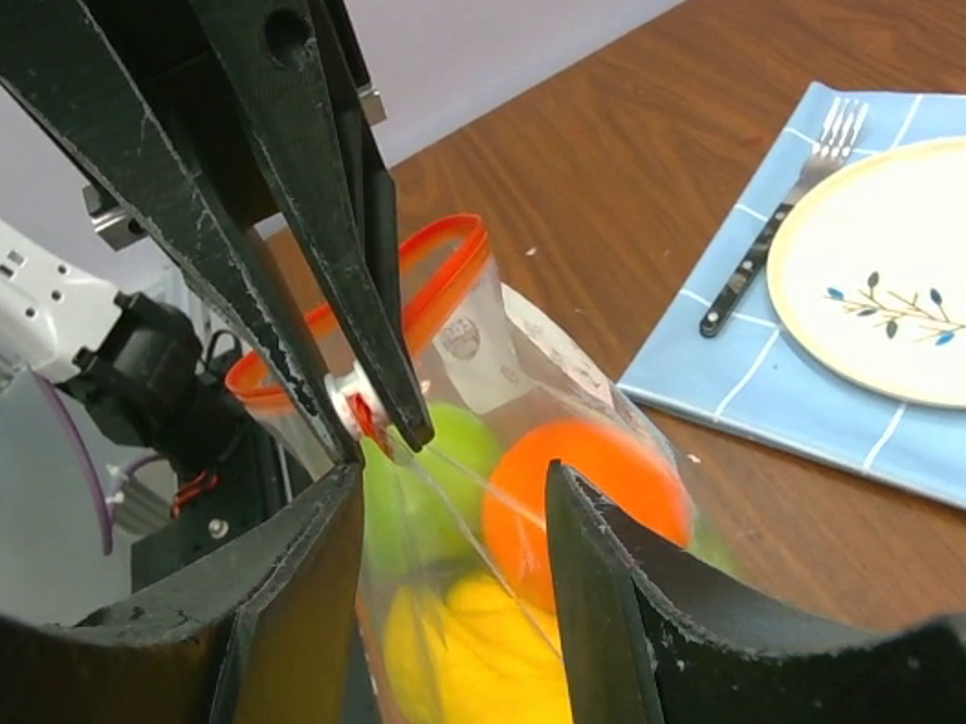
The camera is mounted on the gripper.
the plate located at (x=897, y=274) lateral position vs fingertips ... 10 inches to the right
